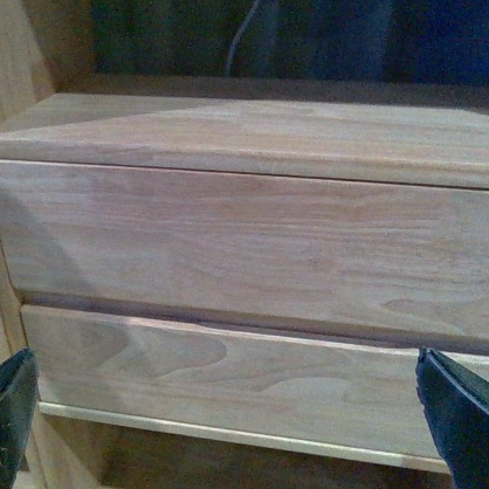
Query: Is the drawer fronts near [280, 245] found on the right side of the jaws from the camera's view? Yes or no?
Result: Yes
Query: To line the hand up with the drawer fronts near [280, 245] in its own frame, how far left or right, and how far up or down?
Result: Right 6.6 cm / down 10.6 cm
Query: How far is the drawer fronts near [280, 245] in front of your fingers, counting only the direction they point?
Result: 25.5 cm
